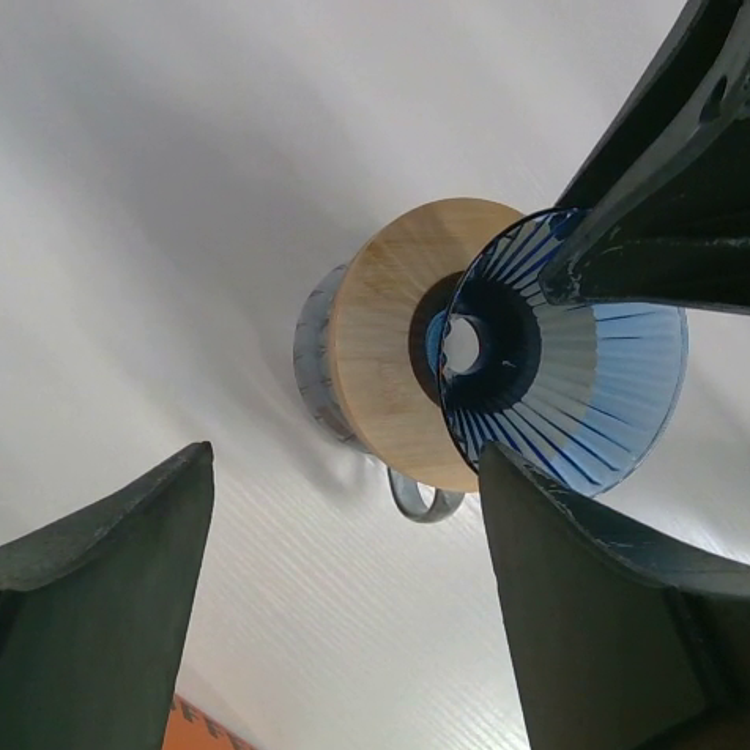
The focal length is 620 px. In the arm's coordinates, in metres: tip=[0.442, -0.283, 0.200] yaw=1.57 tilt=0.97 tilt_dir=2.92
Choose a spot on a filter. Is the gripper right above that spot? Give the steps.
Filter: pixel (572, 386)
Spot straight below the gripper: (242, 435)
Gap right in the image ≈ 0.109 m
Gap up in the image ≈ 0.020 m
Image right, in the arm's axes = (cos(yaw), sin(yaw)) = (cos(1.57), sin(1.57)) = (0.001, 1.000)
Image up, in the arm's axes = (-sin(yaw), cos(yaw)) = (-1.000, 0.001)
Move = gap right × image right + gap up × image up = 0.109 × (0.001, 1.000) + 0.020 × (-1.000, 0.001) = (-0.020, 0.109) m
Target = tip + move = (0.442, -0.283) + (-0.020, 0.109) = (0.422, -0.174) m
Distance to move = √((-0.020)² + 0.109²) = 0.111 m
Lined up (within 0.02 m)? 0.111 ≥ 0.02, so no
